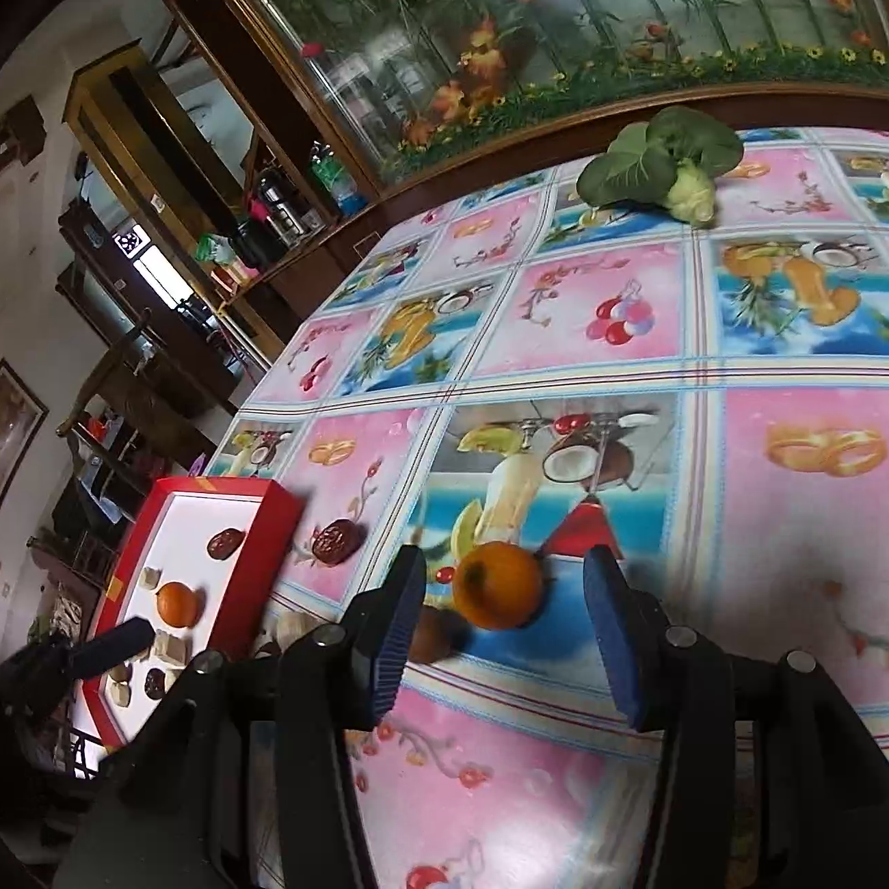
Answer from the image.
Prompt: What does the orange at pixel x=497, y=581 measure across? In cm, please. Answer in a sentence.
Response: The span of the orange at pixel x=497, y=581 from edge to edge is 3.1 centimeters.

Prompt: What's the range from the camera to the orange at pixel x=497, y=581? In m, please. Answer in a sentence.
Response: The z-distance from the camera to the orange at pixel x=497, y=581 is 0.135 meters.

